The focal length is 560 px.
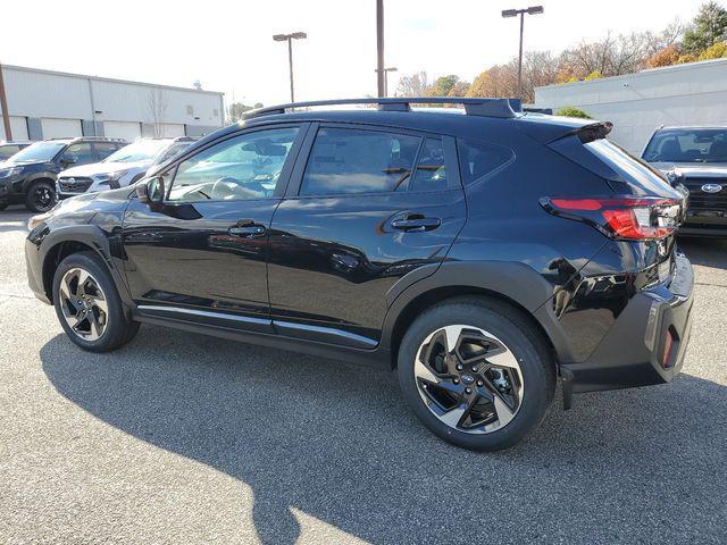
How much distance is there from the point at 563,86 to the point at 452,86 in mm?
45335

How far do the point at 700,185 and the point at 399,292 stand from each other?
225 inches

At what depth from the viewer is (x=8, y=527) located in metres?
2.38

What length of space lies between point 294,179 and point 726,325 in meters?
3.80

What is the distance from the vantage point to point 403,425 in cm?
319

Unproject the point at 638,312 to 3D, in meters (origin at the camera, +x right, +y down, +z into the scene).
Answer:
(1.23, 0.18, 2.52)

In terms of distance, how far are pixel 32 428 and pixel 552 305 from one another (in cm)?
289

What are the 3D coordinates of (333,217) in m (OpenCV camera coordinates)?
(-0.16, -0.30, 3.08)

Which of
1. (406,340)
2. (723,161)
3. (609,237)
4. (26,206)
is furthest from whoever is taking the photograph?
(26,206)

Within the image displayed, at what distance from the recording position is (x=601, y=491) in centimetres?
256

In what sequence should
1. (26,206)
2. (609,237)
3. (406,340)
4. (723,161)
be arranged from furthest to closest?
(26,206)
(723,161)
(406,340)
(609,237)

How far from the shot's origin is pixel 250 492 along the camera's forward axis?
2.60 m

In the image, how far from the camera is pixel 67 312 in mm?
4316

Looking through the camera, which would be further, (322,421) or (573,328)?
(322,421)

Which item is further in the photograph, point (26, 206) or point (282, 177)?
point (26, 206)

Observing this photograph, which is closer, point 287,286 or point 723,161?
point 287,286

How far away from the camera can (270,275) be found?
330cm

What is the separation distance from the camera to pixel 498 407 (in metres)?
2.80

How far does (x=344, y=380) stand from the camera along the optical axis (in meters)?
3.81

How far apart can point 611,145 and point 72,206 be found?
3725mm

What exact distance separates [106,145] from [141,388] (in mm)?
12241

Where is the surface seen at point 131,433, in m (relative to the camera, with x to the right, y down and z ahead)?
(-1.29, 0.89, 3.13)

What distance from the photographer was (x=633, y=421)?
318 cm
